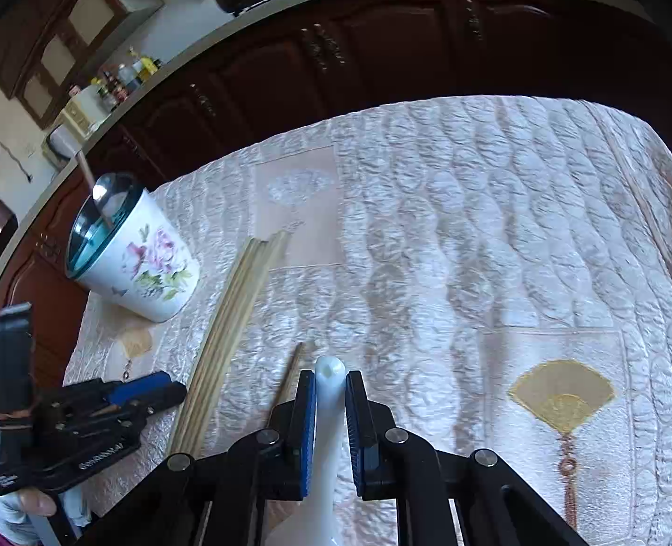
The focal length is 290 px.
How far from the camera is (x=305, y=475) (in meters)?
0.066

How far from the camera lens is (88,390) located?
0.154 m

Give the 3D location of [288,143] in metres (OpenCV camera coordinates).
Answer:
(-0.050, -0.143, 0.292)

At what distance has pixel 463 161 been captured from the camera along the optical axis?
0.225 metres

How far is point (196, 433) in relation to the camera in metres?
0.176

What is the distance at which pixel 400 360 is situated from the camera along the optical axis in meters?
0.163

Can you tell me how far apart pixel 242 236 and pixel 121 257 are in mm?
127

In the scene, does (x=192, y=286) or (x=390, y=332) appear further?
(x=192, y=286)

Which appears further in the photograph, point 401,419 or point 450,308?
point 450,308

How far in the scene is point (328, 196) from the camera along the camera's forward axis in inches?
10.57

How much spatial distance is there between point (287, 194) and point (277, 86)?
2.232 feet

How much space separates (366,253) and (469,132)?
0.507 ft

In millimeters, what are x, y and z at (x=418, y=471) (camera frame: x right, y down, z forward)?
(21, 49, 58)

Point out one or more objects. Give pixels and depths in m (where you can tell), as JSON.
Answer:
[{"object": "metal spoon", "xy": [86, 171]}, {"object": "white ceramic soup spoon", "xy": [321, 490]}, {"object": "tabletop", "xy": [486, 209], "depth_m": 0.206}]

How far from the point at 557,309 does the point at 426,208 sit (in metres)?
0.129

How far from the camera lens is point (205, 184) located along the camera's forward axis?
1.086 ft

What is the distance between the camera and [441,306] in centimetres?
17.6

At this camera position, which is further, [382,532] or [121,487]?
[121,487]
